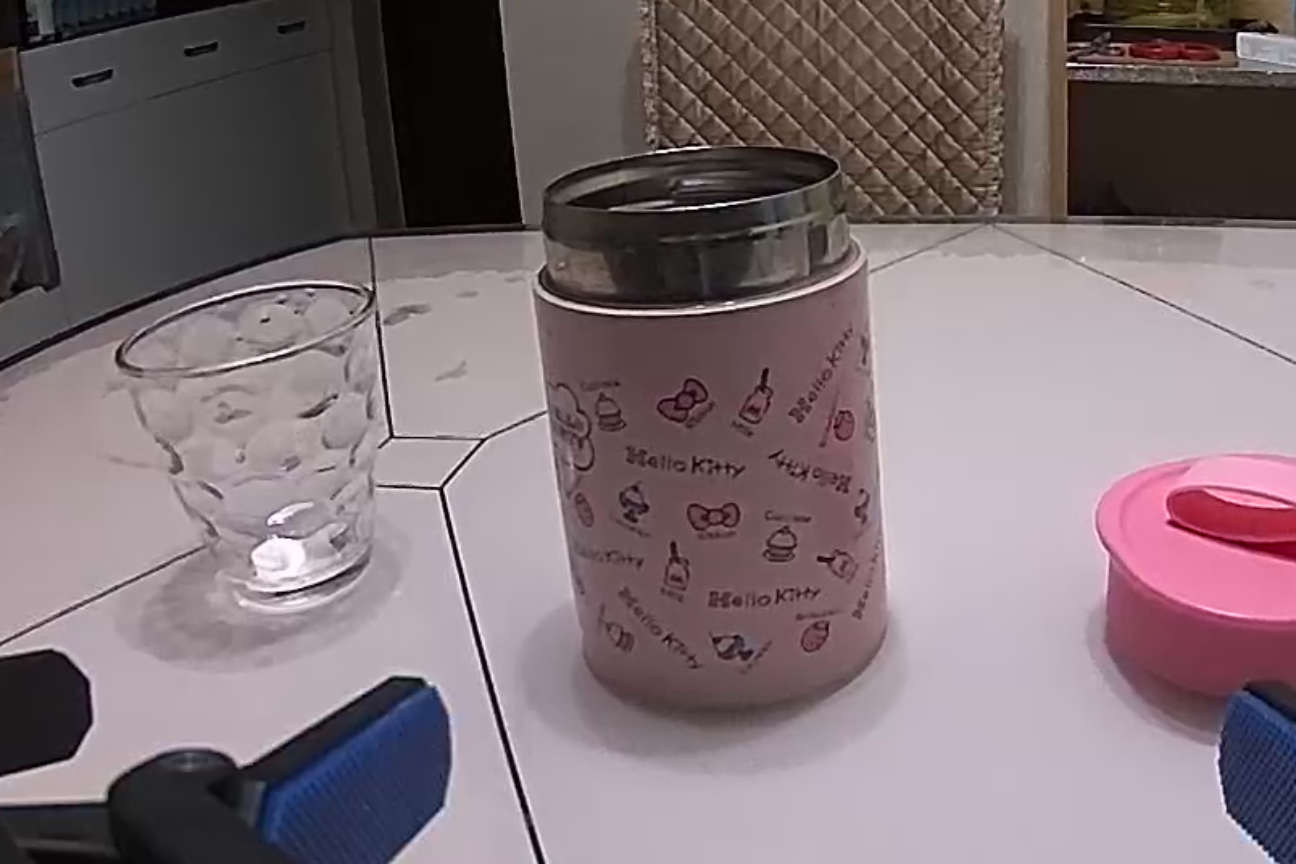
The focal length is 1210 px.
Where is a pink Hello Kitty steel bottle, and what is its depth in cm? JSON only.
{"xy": [706, 315], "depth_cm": 26.0}
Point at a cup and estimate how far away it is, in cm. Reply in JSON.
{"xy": [258, 387], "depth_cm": 31.2}
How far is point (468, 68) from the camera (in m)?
3.044
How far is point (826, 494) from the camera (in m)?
0.289
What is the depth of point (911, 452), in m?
0.445
